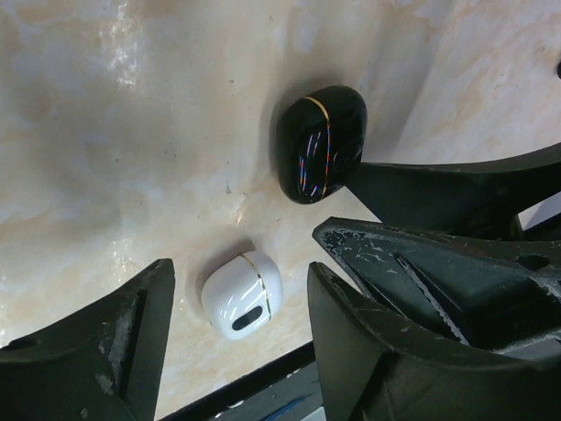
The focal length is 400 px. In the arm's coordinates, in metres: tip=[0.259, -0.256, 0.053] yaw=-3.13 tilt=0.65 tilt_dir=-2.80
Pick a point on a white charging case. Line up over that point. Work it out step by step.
White charging case: pixel (243, 286)
Going straight down, the gripper lands at: (184, 217)
Gap right in the image: about 0.020 m
Gap up in the image: about -0.040 m
Image right, in the arm's axes = (cos(yaw), sin(yaw)) = (cos(-3.13), sin(-3.13)) = (-1.000, -0.012)
Image up, in the arm's axes = (-sin(yaw), cos(yaw)) = (0.012, -1.000)
Move = gap right * image right + gap up * image up = 0.020 * (-1.000, -0.012) + (-0.040) * (0.012, -1.000) = (-0.020, 0.040) m
Goal = tip + move = (0.259, -0.256) + (-0.020, 0.040) = (0.239, -0.216) m
Length of the move = sqrt((-0.020)^2 + 0.040^2) = 0.045 m
Lined up before the move (within 0.02 m)? 0.045 >= 0.02, so no
